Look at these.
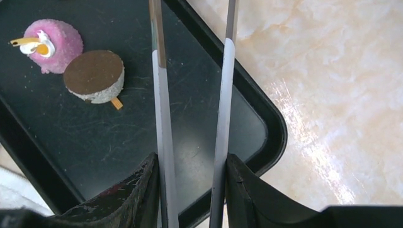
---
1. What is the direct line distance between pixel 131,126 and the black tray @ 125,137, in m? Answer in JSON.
{"value_m": 0.014}
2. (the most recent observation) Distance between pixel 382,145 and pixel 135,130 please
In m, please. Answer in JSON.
{"value_m": 0.251}
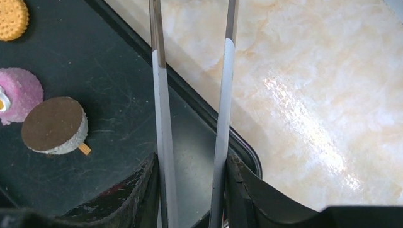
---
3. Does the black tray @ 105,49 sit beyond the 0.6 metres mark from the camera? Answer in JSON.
{"value": false}
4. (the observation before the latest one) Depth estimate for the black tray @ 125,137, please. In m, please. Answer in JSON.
{"value_m": 0.294}
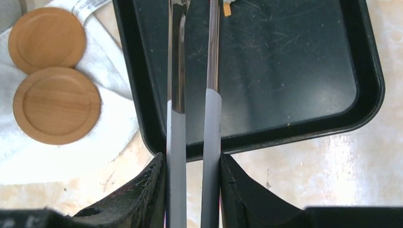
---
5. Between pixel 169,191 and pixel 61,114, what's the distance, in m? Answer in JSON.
{"value_m": 0.237}
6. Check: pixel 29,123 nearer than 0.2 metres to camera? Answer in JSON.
{"value": false}
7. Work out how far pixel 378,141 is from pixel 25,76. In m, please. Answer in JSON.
{"value_m": 0.393}
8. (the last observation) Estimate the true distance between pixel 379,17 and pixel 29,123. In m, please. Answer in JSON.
{"value_m": 0.375}
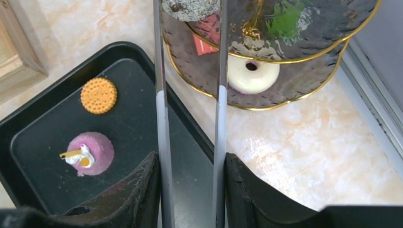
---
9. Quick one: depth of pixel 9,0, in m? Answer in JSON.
{"value_m": 0.399}
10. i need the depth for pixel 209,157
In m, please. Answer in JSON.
{"value_m": 0.349}
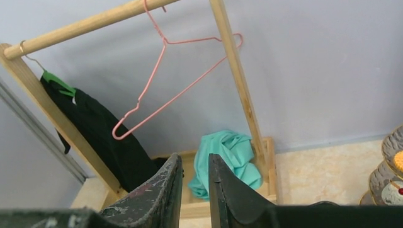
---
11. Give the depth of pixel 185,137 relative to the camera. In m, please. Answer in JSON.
{"value_m": 0.927}
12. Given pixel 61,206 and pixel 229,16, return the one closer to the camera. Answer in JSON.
{"value": "pixel 229,16"}
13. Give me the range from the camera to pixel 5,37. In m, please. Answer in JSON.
{"value_m": 0.791}
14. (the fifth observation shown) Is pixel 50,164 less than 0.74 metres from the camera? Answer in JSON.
{"value": false}
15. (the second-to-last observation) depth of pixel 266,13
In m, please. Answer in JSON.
{"value_m": 0.259}
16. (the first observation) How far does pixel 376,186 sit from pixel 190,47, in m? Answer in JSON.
{"value_m": 0.234}
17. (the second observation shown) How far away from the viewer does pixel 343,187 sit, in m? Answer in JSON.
{"value_m": 0.251}
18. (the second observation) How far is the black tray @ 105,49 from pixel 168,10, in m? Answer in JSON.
{"value_m": 0.073}
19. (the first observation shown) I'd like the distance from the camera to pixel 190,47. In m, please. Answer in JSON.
{"value_m": 0.286}
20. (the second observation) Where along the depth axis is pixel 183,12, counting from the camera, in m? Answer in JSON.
{"value_m": 0.263}
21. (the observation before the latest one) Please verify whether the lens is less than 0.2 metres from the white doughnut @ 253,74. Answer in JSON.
{"value": false}
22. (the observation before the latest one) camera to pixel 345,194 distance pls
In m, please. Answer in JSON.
{"value_m": 0.339}
